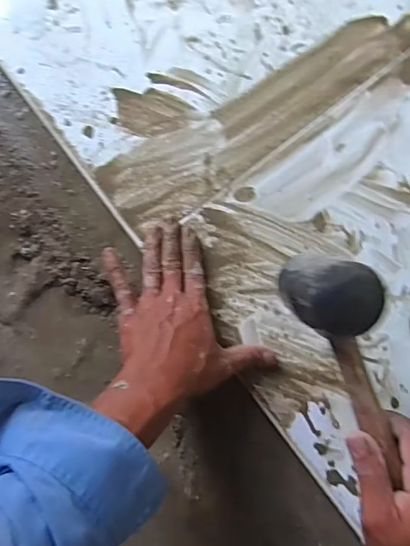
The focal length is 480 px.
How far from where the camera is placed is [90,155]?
522 millimetres

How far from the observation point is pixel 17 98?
20.62 inches

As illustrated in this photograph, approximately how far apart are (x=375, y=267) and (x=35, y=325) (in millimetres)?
380

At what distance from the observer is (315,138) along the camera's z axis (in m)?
0.552

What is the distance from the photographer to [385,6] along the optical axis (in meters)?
0.576

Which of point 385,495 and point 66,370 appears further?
point 66,370

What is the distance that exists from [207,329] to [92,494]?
186 millimetres

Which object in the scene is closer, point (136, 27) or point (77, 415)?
point (77, 415)

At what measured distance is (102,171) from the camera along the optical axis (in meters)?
0.523

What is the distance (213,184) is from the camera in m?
0.535

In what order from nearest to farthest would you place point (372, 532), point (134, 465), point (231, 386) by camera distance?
point (134, 465)
point (372, 532)
point (231, 386)

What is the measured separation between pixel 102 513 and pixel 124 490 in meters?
0.022

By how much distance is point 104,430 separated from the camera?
358 millimetres

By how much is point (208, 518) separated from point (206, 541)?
0.024 meters

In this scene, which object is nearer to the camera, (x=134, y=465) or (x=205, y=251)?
(x=134, y=465)

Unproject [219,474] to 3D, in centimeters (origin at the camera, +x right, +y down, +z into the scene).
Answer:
(1.4, 21.3, 52.8)

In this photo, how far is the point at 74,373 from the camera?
1.749 feet

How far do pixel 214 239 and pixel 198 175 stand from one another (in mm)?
73

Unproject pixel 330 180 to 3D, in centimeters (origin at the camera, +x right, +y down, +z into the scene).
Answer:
(13.7, -10.4, 55.0)

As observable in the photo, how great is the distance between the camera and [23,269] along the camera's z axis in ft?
1.762

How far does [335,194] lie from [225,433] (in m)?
0.284

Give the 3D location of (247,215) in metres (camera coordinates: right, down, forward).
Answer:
(0.045, -0.065, 0.537)

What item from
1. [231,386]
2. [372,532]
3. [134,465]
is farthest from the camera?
[231,386]
